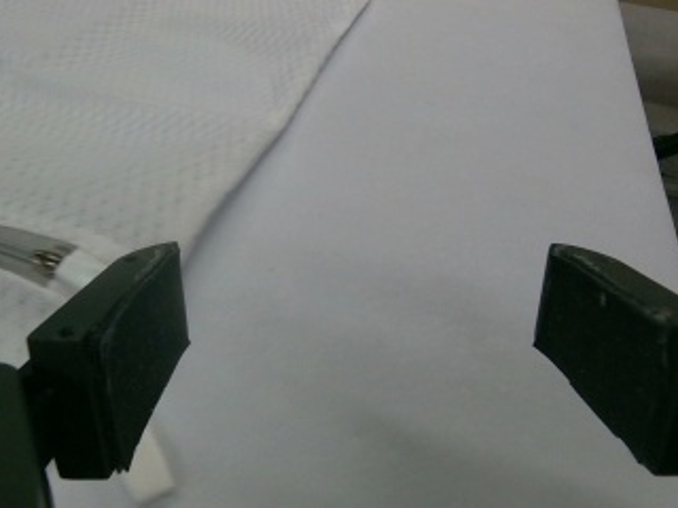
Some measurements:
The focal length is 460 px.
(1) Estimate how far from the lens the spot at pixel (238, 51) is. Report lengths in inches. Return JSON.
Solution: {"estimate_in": 10.9}
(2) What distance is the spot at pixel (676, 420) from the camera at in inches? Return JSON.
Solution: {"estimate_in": 2.7}
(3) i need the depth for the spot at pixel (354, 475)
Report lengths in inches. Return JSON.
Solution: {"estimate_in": 4.8}
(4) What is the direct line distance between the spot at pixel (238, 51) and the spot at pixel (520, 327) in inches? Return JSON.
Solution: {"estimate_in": 8.9}
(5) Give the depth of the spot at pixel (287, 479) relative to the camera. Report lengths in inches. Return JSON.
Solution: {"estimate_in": 4.8}
